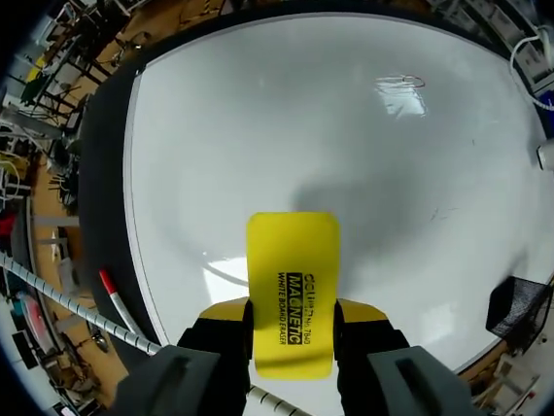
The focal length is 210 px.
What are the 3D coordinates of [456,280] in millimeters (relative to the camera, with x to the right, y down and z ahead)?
(204, 83, 156)

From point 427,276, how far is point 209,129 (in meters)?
0.28

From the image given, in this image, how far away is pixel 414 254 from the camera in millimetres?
166

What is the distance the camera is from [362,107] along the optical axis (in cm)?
18.1

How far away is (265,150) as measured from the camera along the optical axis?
189mm

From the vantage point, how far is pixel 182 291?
0.627 feet

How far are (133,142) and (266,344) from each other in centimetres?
27.1

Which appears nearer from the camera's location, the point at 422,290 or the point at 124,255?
the point at 422,290

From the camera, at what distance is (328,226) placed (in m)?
0.09

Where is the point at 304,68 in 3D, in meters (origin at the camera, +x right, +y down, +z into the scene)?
(0.028, -0.158, 0.191)

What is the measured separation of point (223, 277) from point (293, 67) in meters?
0.24

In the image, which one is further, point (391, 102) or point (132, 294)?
point (132, 294)

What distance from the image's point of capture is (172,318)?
0.628 ft

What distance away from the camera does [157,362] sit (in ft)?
0.14

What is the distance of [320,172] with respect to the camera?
0.597ft

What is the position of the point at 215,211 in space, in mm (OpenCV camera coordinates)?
(-59, 3, 191)

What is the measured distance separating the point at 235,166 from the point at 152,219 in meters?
0.11

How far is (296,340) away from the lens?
89mm

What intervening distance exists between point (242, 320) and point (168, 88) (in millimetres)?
279

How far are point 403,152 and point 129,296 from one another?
0.38 meters
